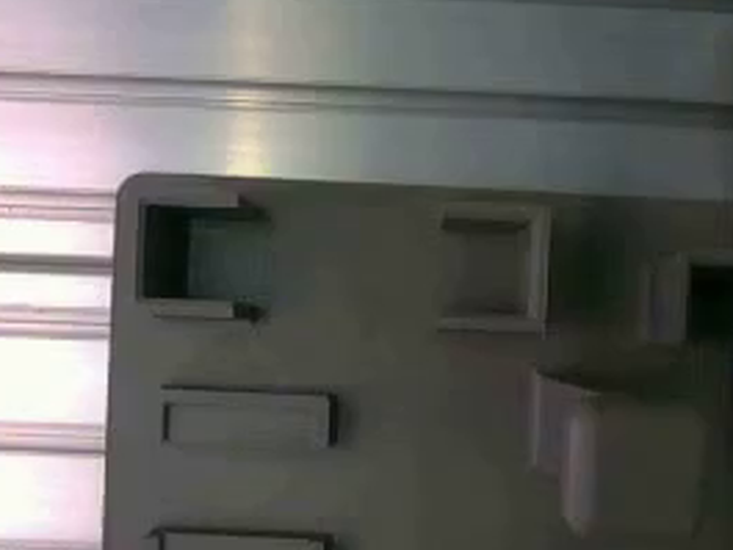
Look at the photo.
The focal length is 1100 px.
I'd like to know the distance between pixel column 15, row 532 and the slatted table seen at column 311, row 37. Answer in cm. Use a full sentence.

The distance separating pixel column 15, row 532 and the slatted table seen at column 311, row 37 is roughly 19.5 cm.

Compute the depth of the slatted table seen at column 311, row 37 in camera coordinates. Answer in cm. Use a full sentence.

The camera is separated from the slatted table seen at column 311, row 37 by 37.5 cm.

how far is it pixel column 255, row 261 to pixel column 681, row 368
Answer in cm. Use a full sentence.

The real-world distance between pixel column 255, row 261 and pixel column 681, row 368 is approximately 14.6 cm.

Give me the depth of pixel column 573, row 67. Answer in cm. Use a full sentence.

The distance from the camera to pixel column 573, row 67 comes out to 37.0 cm.

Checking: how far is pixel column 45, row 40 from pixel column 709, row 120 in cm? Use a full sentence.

The estimated distance from pixel column 709, row 120 to pixel column 45, row 40 is 22.5 cm.

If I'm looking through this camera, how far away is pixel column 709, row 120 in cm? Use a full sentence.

The photo places pixel column 709, row 120 at a depth of 36.8 cm.

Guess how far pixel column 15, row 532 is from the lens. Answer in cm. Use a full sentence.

The distance from the camera to pixel column 15, row 532 is 37.4 cm.

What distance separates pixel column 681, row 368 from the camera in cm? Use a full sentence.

Looking through the camera, pixel column 681, row 368 is about 35.9 cm away.

